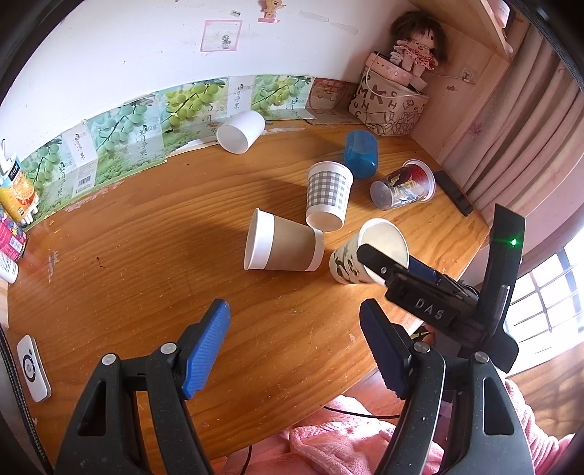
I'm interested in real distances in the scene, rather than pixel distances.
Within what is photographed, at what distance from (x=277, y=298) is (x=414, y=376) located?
21.6cm

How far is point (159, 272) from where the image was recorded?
0.810 feet

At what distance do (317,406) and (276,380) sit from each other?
5.8 cm

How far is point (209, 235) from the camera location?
0.947ft

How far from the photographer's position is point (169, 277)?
9.72 inches

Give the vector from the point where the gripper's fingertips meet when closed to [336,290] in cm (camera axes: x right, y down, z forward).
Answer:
(5.8, 2.6, 15.8)

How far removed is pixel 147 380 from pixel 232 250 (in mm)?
235

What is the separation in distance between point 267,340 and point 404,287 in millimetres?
167

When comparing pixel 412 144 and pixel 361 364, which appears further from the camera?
pixel 412 144

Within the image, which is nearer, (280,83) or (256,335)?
(256,335)

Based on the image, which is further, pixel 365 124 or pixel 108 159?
pixel 365 124

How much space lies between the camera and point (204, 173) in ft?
1.124

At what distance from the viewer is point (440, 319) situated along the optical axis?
11.8cm

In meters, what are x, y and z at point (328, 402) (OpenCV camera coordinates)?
(0.041, 0.183, 0.212)

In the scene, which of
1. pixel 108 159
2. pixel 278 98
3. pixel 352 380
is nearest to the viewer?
pixel 352 380

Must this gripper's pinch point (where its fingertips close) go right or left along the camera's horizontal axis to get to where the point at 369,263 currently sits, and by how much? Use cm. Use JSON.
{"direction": "right", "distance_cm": 6.6}

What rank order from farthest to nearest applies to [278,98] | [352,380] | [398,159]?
[398,159]
[278,98]
[352,380]

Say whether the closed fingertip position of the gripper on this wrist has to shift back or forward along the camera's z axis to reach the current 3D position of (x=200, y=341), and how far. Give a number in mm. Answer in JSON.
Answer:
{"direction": "back", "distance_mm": 49}

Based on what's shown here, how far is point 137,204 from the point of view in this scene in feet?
0.939

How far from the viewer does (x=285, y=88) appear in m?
0.444

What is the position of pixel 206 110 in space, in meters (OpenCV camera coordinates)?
(-0.188, -0.290, 0.399)

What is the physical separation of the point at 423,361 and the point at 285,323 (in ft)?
0.669

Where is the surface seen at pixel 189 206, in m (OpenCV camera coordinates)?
(-0.152, -0.056, 0.305)

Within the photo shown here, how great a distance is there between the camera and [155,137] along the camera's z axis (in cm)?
36.7

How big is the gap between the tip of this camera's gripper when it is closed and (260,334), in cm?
13.4

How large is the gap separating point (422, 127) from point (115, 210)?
2.715ft

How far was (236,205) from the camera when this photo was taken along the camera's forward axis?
0.323 metres
